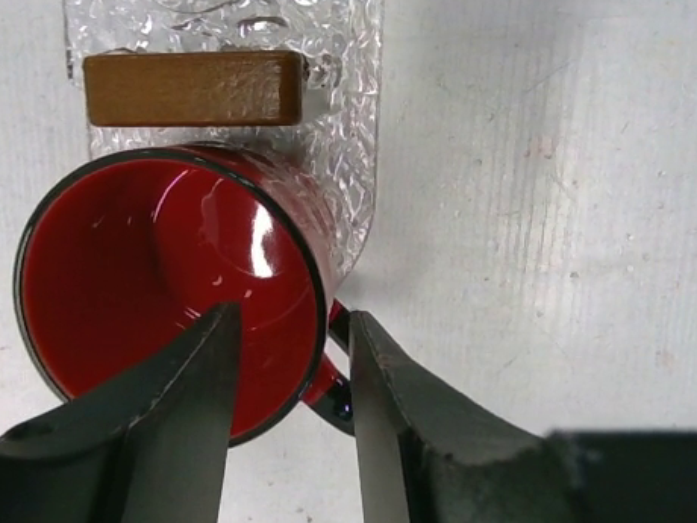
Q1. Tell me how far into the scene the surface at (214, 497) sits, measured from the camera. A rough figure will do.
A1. 121 mm

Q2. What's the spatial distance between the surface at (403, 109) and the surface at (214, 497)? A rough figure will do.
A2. 158 mm

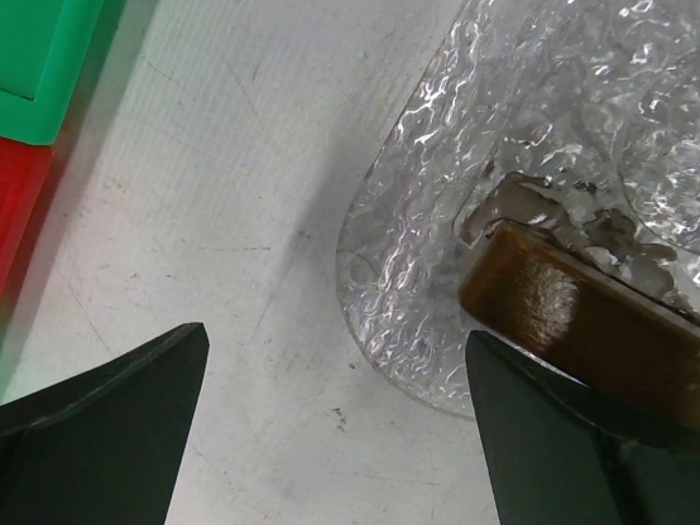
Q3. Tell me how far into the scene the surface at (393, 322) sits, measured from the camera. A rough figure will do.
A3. 190 mm

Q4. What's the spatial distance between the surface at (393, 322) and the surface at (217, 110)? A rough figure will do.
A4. 102 mm

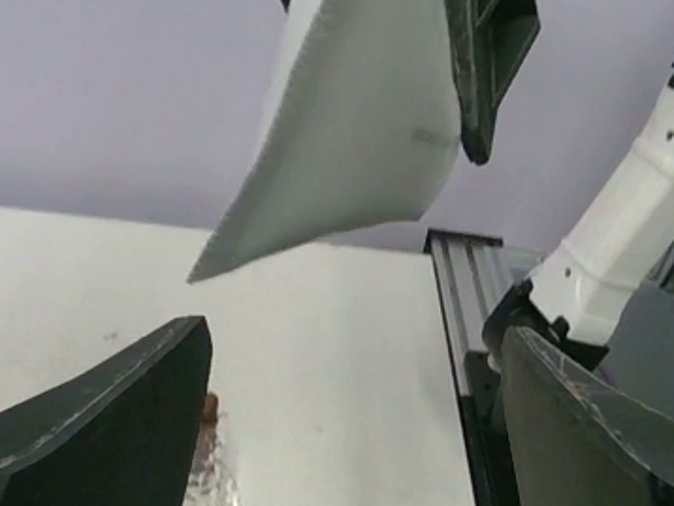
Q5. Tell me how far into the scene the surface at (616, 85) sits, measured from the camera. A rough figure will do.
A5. 782 mm

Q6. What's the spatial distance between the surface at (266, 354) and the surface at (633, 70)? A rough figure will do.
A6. 485 mm

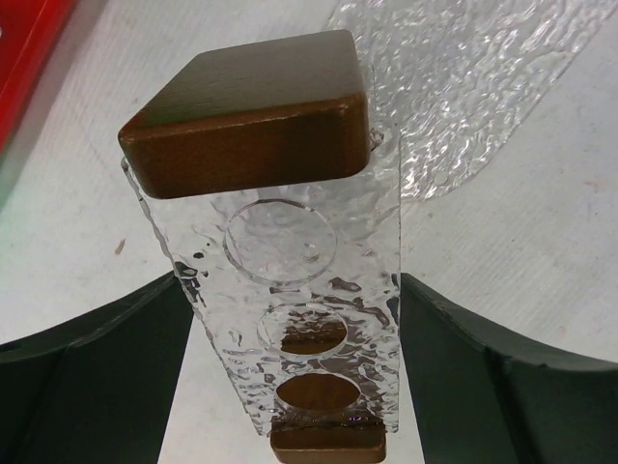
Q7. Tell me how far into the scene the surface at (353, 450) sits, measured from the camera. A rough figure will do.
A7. 163 mm

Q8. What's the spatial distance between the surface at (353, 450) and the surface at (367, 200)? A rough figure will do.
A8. 122 mm

